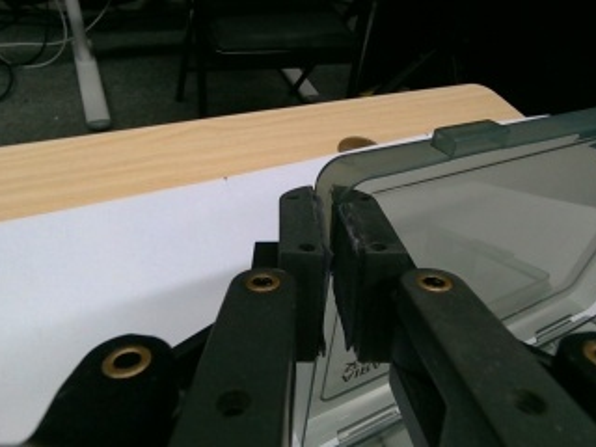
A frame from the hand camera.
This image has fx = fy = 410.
Depth check: is pixel (144,328) in front of the lid located at (500,203) from the camera's point of view?
=> no
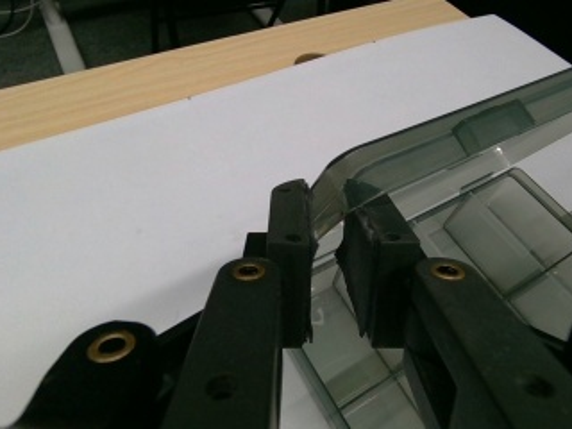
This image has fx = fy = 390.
Depth check: is pixel (299,170) in front of pixel (322,301) from the camera's point of view?
=> no
